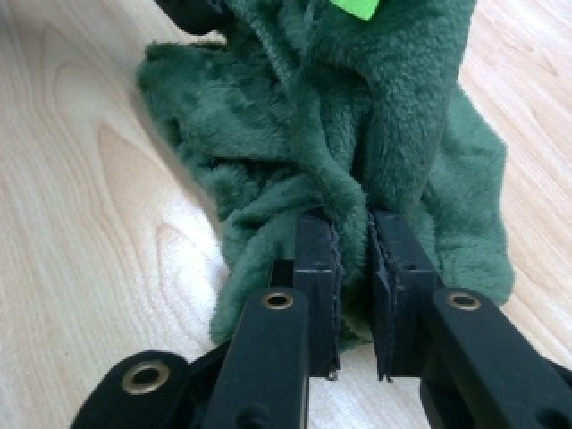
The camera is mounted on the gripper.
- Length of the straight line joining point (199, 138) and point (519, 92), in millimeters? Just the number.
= 212
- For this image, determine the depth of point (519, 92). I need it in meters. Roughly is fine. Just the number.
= 0.24
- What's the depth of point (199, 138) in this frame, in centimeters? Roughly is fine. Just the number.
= 15
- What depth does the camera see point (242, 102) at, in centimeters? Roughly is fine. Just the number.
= 15
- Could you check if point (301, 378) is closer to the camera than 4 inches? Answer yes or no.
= yes
